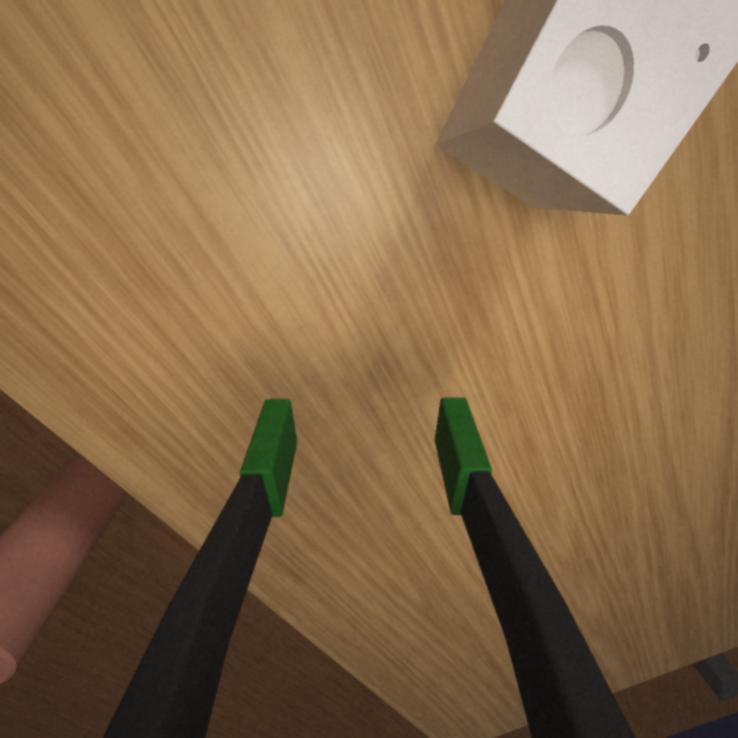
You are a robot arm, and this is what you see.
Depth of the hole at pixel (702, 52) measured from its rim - 0.4 centimetres
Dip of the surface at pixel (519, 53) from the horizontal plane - 90 deg
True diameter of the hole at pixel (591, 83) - 3.2 centimetres
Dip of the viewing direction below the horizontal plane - 63 deg
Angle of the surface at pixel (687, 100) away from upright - 90 deg
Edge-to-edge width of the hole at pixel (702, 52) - 0.5 centimetres
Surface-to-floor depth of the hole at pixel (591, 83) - 0.5 centimetres
